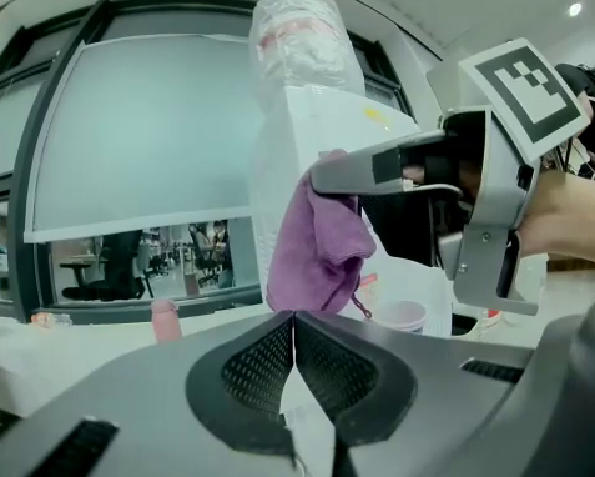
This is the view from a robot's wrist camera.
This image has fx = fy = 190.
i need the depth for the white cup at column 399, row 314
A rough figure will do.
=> 22 cm
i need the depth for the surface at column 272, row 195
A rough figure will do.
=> 27 cm
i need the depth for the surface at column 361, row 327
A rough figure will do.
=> 9 cm
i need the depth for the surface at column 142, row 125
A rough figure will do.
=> 62 cm
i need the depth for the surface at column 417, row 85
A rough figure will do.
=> 116 cm
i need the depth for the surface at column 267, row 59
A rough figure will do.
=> 28 cm
